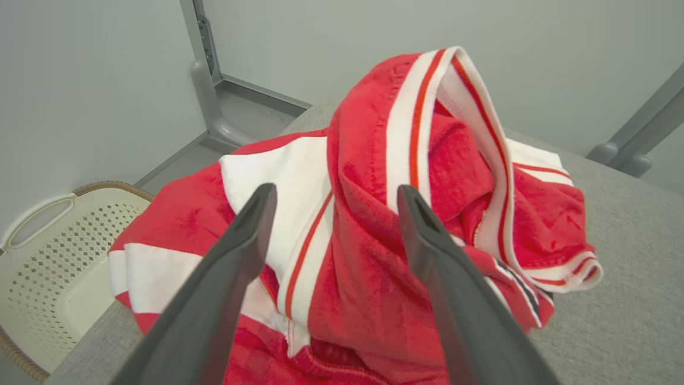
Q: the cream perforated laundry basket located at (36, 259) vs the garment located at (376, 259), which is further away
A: The cream perforated laundry basket.
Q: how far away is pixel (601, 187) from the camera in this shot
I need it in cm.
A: Roughly 28.7 cm.
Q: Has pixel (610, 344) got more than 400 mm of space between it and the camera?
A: No.
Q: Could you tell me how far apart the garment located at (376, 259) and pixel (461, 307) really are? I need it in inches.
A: Roughly 1.9 in.
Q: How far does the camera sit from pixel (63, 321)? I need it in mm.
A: Roughly 473 mm.
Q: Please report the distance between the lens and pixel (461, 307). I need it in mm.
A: Roughly 66 mm.
